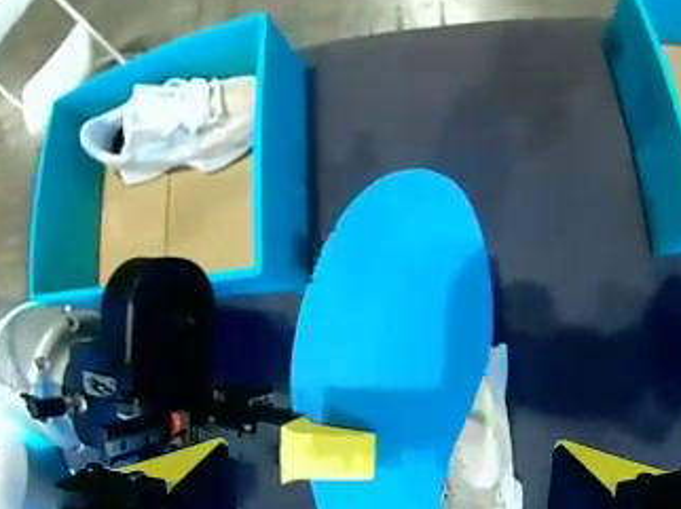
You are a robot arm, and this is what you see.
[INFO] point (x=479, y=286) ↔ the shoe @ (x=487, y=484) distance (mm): 280
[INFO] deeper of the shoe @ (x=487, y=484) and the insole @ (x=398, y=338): shoe
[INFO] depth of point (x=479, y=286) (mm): 186
